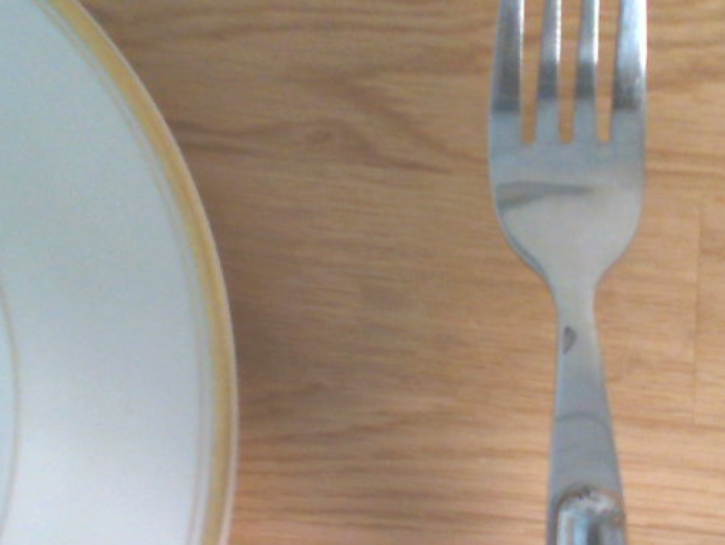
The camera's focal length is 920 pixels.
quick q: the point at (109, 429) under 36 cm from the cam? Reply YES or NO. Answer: YES
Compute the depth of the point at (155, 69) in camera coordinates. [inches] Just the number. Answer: 8.8
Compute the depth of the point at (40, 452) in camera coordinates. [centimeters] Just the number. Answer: 18.6
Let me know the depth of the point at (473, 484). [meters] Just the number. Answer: 0.203
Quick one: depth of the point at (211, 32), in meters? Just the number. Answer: 0.225
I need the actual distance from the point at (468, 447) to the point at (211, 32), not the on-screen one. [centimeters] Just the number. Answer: 11.5
